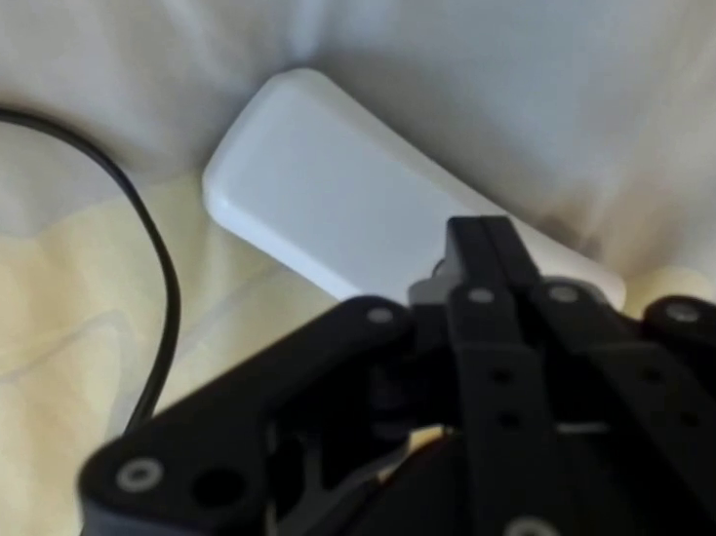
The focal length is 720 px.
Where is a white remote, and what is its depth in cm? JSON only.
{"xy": [336, 198], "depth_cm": 18.3}
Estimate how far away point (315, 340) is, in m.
0.112
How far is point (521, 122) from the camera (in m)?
0.207
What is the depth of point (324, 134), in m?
0.182
